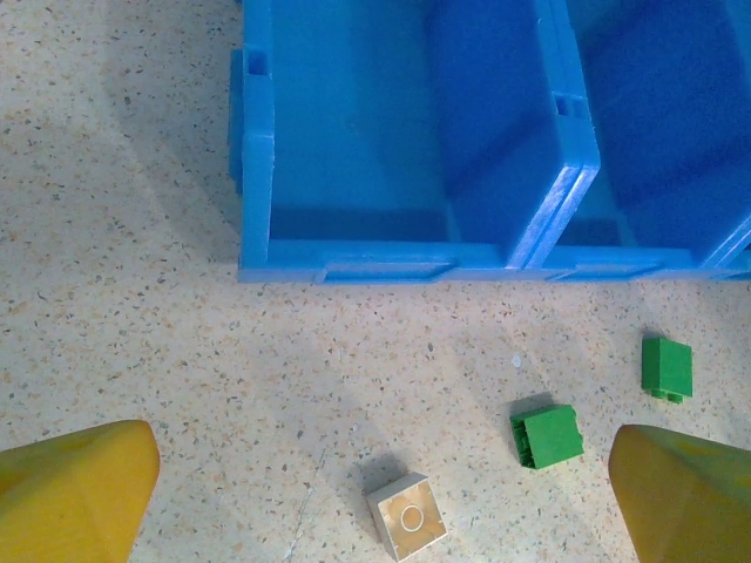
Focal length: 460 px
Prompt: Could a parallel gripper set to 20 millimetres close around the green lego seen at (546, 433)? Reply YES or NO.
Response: NO

